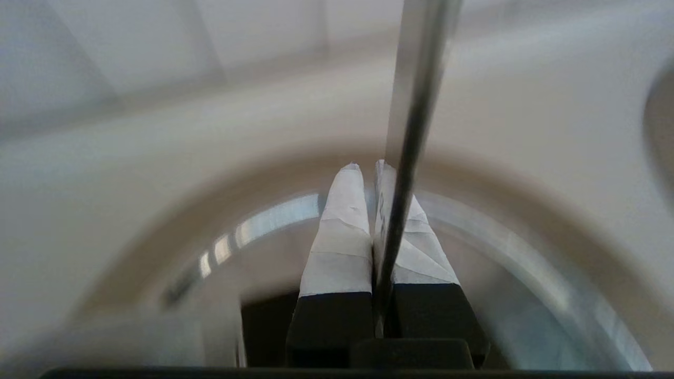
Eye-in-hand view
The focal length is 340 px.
The camera is separated from pixel (591, 236) by 196 mm.
Pixel (102, 296) lies at roughly 201 mm from the camera.
Seen from the camera, pixel (313, 167) lies at a depth of 239 mm.
Straight-line distance, pixel (313, 167) to pixel (37, 323): 182 mm.
